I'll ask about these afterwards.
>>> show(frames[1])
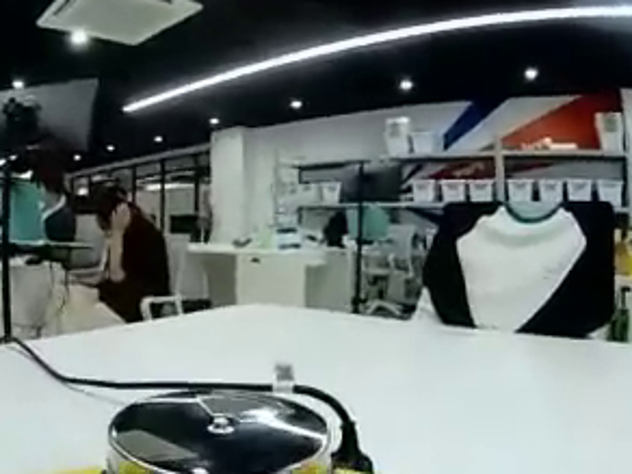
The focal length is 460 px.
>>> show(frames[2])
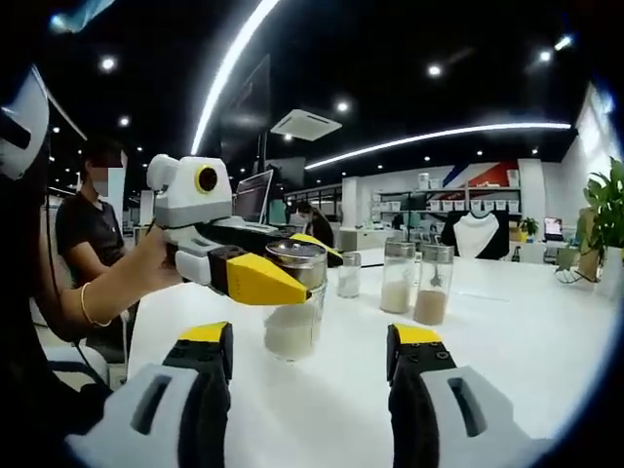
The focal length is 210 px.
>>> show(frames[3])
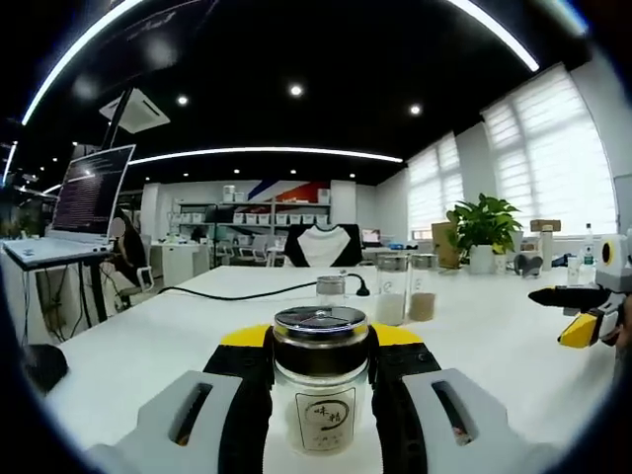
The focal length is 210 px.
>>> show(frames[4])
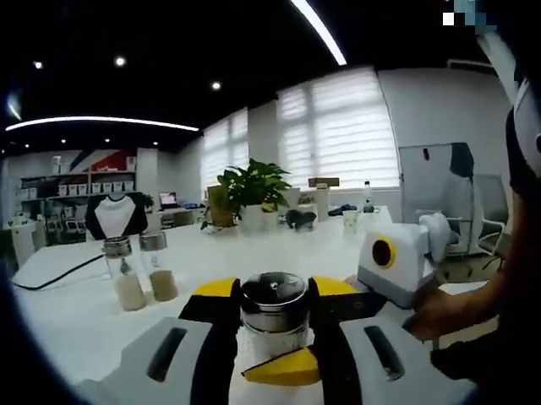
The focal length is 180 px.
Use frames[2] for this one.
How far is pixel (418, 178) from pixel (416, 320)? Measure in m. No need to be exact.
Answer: 5.4
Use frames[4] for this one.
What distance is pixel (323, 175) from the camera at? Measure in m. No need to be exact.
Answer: 2.4
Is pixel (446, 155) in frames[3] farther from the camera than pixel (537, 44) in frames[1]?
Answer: No.
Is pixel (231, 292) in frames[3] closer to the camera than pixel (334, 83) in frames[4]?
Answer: Yes.
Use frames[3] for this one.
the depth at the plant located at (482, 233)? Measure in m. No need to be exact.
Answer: 0.7
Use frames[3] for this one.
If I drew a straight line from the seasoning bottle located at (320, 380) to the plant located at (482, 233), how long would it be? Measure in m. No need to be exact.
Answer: 0.9
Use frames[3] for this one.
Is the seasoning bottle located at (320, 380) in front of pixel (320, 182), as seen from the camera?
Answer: Yes.
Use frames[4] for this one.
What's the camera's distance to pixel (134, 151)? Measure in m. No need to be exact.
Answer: 3.6
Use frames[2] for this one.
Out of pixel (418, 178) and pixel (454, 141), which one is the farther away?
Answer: pixel (418, 178)
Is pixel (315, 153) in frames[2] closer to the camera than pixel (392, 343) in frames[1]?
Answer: No.
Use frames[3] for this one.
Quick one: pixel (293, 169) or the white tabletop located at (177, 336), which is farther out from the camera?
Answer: pixel (293, 169)
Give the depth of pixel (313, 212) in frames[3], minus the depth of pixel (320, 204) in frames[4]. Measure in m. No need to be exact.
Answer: 4.2
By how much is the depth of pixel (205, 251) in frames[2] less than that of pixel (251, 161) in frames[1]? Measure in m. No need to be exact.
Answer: 5.8
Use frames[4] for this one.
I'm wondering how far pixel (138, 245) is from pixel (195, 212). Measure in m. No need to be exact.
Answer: 2.3
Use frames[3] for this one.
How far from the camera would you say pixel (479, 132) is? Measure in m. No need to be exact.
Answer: 2.0
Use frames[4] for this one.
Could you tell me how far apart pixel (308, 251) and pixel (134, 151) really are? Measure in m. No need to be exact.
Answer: 5.3
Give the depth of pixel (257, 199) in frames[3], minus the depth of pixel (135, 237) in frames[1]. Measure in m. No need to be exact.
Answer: 3.0
